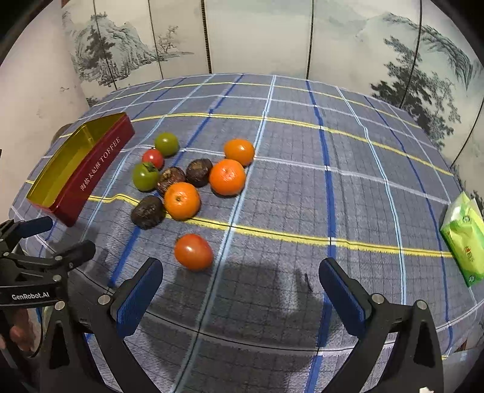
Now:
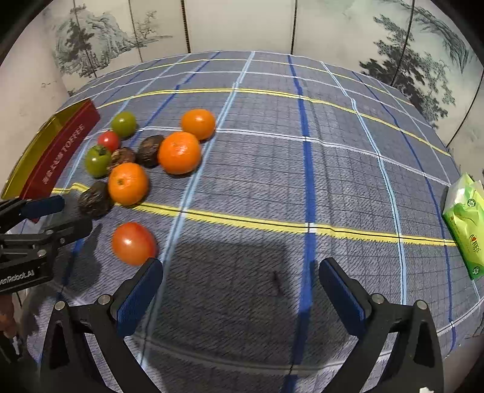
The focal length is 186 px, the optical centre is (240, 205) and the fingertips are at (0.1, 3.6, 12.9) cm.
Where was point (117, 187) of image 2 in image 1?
[175, 203]
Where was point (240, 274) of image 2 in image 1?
[280, 276]
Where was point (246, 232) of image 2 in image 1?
[284, 243]
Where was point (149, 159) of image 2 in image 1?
[199, 180]
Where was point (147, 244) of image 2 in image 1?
[206, 252]
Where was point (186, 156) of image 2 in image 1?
[235, 181]
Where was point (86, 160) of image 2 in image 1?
[132, 174]
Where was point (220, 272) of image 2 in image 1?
[264, 274]
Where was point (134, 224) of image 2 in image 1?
[195, 235]
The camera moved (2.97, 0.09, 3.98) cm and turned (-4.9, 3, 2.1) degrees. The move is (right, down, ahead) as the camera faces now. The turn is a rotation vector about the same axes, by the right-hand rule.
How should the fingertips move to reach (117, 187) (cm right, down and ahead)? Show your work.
Match in image 1: (175, 203)
Lens distortion: too large to triangulate
Depth by eye ≈ 13.1 cm
Right of the camera ≈ -10.3 cm
Down from the camera ≈ -1.5 cm
From the fingertips = (right, down, depth) - fingertips = (-10.3, -1.5, 13.1) - (0.1, 3.6, 12.9) = (-10.4, -5.1, 0.2) cm
If I closed now, would that point be between the fingertips? no
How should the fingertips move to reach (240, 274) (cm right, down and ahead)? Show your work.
Match in image 1: (280, 276)
Lens distortion: too large to triangulate
Depth by eye ≈ 12.3 cm
Right of the camera ≈ 0.0 cm
Down from the camera ≈ 4.8 cm
From the fingertips = (right, down, depth) - fingertips = (0.0, 4.8, 12.3) - (0.1, 3.6, 12.9) = (-0.1, 1.2, -0.6) cm
If I closed now, would that point be between the fingertips? yes
